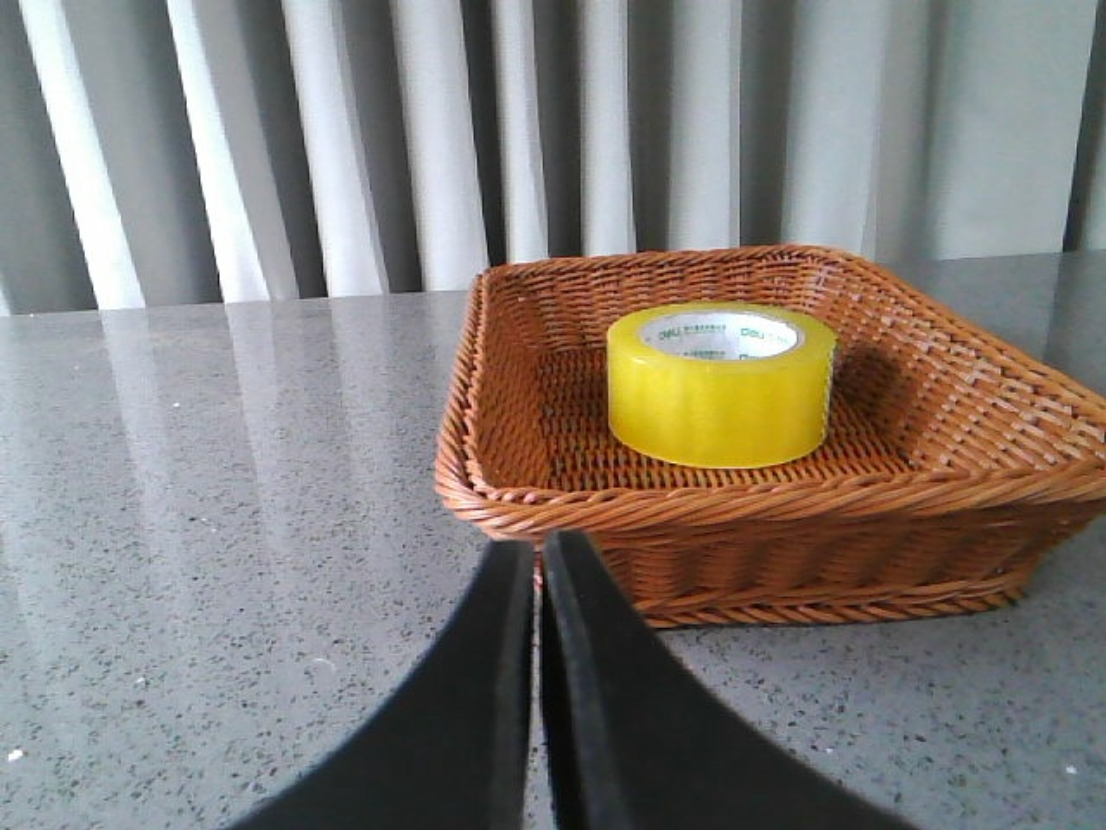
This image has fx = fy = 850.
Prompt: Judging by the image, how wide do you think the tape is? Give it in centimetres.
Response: 10.7 cm.

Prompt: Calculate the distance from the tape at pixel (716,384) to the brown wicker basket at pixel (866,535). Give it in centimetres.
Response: 11.5 cm.

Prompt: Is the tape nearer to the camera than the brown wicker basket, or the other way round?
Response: The brown wicker basket.

